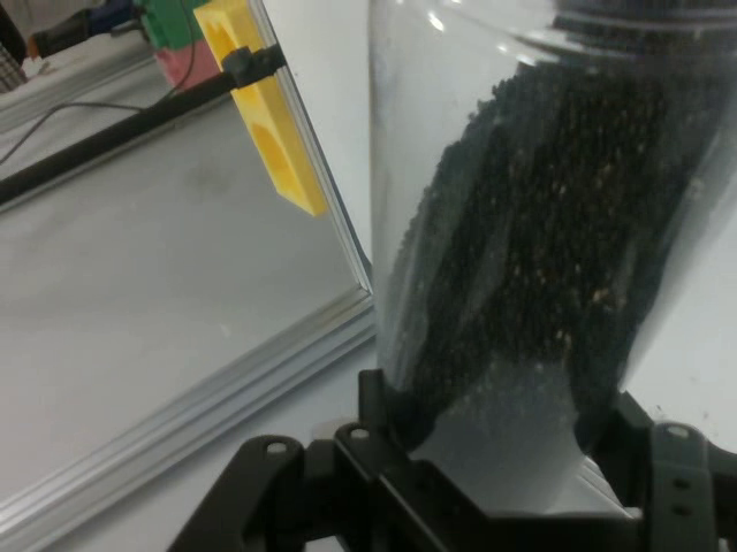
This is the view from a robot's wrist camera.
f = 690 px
[request] Find the distance between the point at (35, 35) and the camera.
[reply] about 2.24 m
[request] Estimate the distance between the camera and the point at (96, 43).
[reply] about 2.99 m
[request] For this image, determine the depth of the point at (682, 339).
[reply] about 0.40 m
[request] What is the distance between the camera and the point at (241, 288)?
[reply] about 1.22 m
